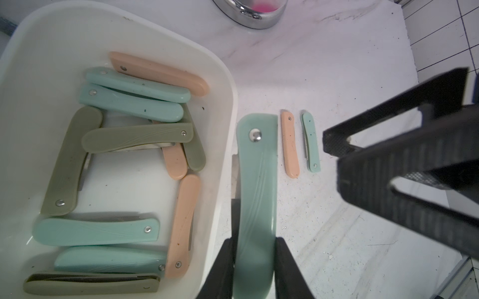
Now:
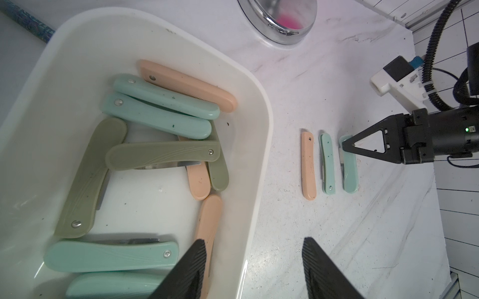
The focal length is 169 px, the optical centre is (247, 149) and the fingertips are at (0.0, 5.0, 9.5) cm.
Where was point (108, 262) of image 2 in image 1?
[92, 237]
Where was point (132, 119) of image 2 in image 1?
[106, 107]
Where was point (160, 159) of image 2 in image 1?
[134, 141]
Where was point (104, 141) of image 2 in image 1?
[82, 129]
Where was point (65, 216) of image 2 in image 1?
[49, 196]
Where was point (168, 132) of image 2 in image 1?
[142, 117]
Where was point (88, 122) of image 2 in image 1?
[67, 113]
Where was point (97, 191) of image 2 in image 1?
[78, 173]
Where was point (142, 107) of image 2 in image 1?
[115, 95]
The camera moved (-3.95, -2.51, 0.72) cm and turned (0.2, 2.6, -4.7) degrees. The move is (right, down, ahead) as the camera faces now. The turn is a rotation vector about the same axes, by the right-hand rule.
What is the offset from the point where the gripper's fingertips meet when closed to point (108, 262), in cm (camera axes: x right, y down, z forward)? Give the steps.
Same point in image 1: (92, 237)
Lens distortion: small
Without the rotation = (92, 237) rotated by (-0.2, -2.6, 4.7) degrees = (70, 228)
Parallax in x = 70 - 108 = -38 px
Pixels from centre = 70 - 247 = -177 px
Depth = (focal length · move right - pixels from centre · move ahead) / parallax = (169 · (-3.95) - (-177) · 0.72) / (-38) = (-667.55 - (-127.44)) / (-38) = -540.11 / (-38) = 14.2 cm
Right of the camera ≈ -11.8 cm
Down from the camera ≈ 8.9 cm
From the fingertips = (right, down, depth) - fingertips = (-11.8, 8.9, 14.2) - (0.0, 5.0, 9.5) = (-11.8, 3.9, 4.7) cm
Between the fingers? no
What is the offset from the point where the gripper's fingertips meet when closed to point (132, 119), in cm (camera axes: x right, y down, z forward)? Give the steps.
Same point in image 1: (106, 107)
Lens distortion: small
Without the rotation = (106, 107) rotated by (-0.2, -2.6, 4.7) degrees = (97, 94)
Parallax in x = 97 - 132 = -35 px
Pixels from centre = 97 - 247 = -150 px
Depth = (focal length · move right - pixels from centre · move ahead) / parallax = (169 · (-3.95) - (-150) · 0.72) / (-35) = (-667.55 - (-108)) / (-35) = -559.55 / (-35) = 16.0 cm
Right of the camera ≈ -11.0 cm
Down from the camera ≈ -2.7 cm
From the fingertips = (right, down, depth) - fingertips = (-11.0, -2.7, 16.0) - (0.0, 5.0, 9.5) = (-11.0, -7.7, 6.5) cm
Between the fingers? no
